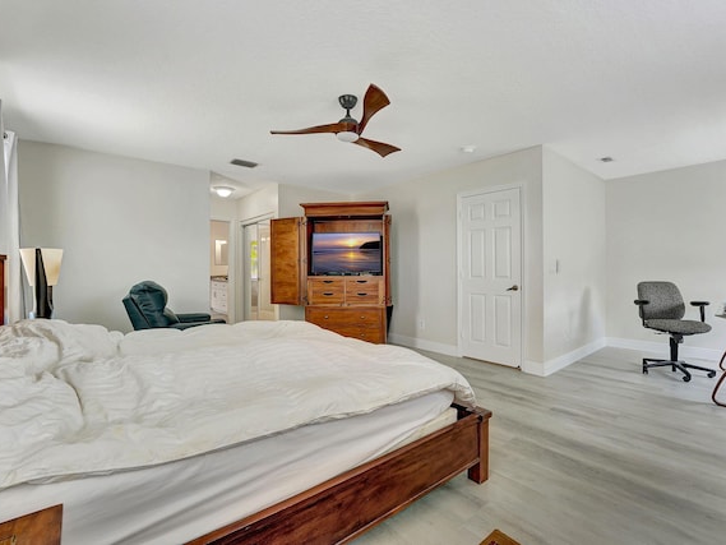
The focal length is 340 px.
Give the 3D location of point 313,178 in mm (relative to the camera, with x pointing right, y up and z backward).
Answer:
(-696, 1333, -4841)

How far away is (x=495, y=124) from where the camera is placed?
3028mm

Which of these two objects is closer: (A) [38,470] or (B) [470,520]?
(A) [38,470]

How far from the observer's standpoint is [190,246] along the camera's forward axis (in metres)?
4.31

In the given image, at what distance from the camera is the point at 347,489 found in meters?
1.26

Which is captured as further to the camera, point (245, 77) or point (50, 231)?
point (50, 231)

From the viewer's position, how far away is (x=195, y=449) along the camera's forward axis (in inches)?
39.4

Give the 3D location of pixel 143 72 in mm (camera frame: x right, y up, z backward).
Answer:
(-1428, 1307, -2258)

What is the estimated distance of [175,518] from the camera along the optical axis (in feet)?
3.27

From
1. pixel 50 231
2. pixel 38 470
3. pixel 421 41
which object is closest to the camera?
pixel 38 470

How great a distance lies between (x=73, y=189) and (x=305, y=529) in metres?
4.16

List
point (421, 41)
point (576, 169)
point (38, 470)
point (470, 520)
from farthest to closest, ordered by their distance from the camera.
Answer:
point (576, 169), point (421, 41), point (470, 520), point (38, 470)

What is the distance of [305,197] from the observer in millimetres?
5380

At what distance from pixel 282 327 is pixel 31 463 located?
1689 mm

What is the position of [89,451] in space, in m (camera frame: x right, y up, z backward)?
(-0.70, -0.46, -0.90)

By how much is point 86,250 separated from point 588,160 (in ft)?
18.8

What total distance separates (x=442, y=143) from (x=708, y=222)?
3477mm

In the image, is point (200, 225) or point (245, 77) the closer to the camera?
point (245, 77)

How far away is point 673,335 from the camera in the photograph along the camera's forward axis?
11.6 ft

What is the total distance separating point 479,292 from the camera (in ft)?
13.5

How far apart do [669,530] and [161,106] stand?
3.99 meters

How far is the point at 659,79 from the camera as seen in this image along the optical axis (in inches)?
90.5

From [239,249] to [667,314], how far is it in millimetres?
6330
